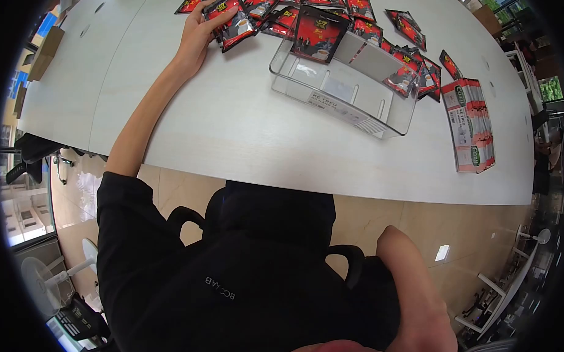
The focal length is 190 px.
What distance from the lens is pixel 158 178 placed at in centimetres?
98.2

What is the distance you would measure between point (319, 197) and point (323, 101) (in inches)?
12.69

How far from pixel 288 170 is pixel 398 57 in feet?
1.00

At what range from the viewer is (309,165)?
28.5 cm

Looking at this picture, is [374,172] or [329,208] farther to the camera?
[329,208]

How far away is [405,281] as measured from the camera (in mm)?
168

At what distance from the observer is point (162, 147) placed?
0.876 ft

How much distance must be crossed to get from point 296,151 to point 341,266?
0.46 metres

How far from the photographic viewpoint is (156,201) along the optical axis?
0.98 m

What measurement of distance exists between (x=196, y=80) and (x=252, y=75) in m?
0.10

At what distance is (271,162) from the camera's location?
28.0 cm

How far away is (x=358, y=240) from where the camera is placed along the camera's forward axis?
1009mm

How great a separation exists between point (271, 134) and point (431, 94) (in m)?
0.36

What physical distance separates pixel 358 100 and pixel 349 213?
913 millimetres

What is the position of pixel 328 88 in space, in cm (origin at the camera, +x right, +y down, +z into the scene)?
(7.4, -14.1, 27.6)

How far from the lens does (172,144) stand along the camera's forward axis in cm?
26.8

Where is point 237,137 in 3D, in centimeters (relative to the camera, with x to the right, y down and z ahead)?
(-6.8, -5.7, 27.5)

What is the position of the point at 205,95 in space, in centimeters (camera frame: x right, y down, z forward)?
(-12.5, -12.9, 26.9)

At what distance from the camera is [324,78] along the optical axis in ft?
0.90
